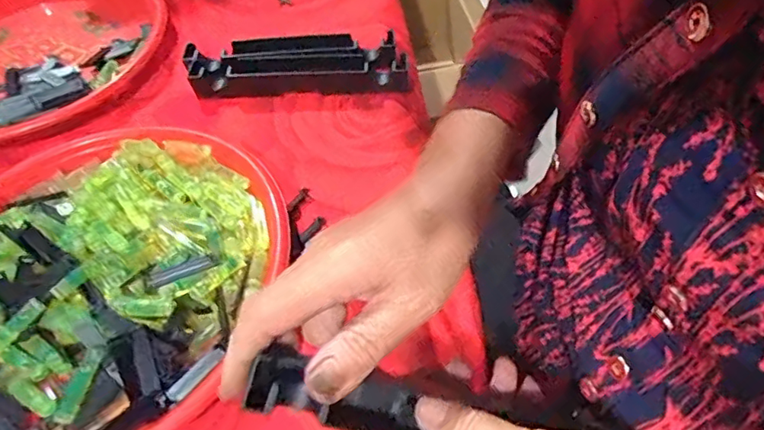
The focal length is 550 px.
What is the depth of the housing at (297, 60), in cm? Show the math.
Endpoints: (185, 68), (408, 59)
Actual span: about 20.3 cm
Span in the image = sqrt((408 - 185)^2 + (68 - 59)^2) = 223 px
Depth = focal length * actual span / span in the image = 550 * 20.3 / 223 = 50.1 cm
